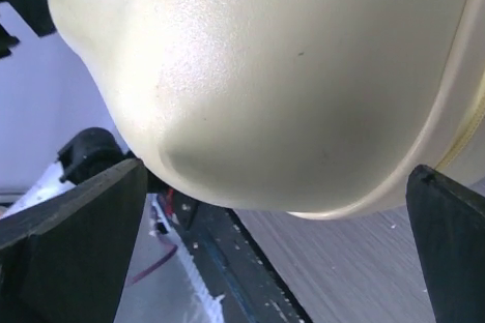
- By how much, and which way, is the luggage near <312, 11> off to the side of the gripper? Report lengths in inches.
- 0.4 inches to the right
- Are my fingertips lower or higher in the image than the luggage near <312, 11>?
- lower
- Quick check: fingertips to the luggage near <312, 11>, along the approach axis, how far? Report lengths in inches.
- 1.0 inches
